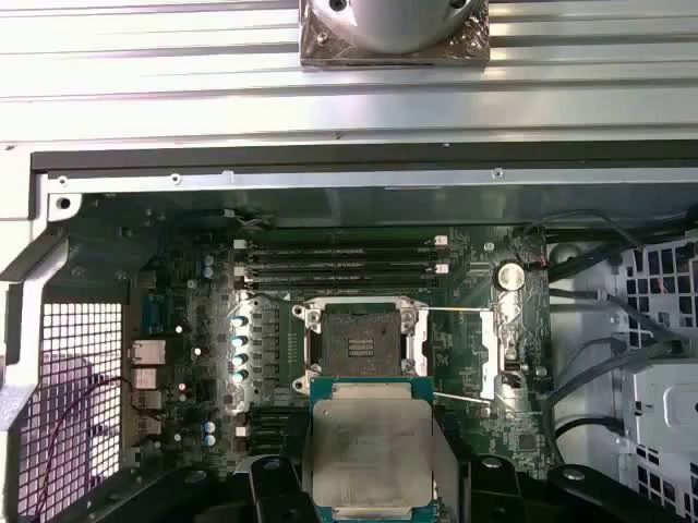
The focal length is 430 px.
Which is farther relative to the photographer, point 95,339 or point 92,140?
point 92,140

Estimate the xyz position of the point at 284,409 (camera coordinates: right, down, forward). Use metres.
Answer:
(-0.046, 0.106, 0.321)

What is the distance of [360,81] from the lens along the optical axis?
363mm

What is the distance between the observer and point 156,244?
0.941 feet

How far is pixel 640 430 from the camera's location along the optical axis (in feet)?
0.781

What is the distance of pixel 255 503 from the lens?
0.096m

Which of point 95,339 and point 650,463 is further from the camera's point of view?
point 650,463

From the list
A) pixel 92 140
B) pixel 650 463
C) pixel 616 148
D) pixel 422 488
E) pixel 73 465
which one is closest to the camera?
pixel 422 488

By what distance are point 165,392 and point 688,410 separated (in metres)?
0.334

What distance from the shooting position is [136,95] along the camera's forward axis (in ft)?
1.199

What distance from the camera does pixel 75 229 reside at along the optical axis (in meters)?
0.206

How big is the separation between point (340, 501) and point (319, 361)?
17.1 centimetres

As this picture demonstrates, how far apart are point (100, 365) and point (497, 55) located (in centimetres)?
38.0

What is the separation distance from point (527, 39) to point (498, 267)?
7.81 inches

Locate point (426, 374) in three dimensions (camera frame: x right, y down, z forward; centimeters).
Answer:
(6.0, 8.0, 32.0)

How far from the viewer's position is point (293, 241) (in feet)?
1.087

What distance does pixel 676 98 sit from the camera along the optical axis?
1.149 ft
